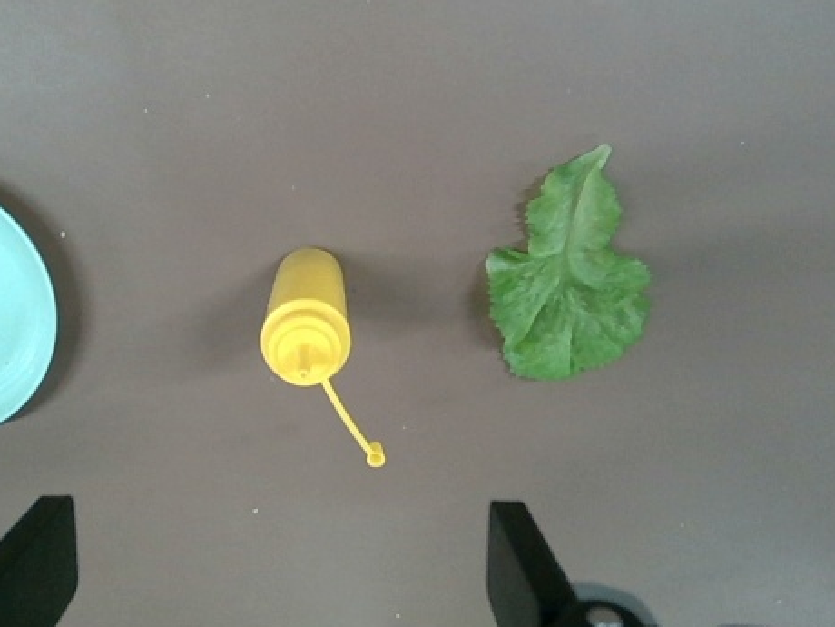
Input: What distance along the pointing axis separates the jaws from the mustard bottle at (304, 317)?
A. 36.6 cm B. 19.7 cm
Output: B.
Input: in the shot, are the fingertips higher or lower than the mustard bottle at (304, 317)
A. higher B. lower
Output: B.
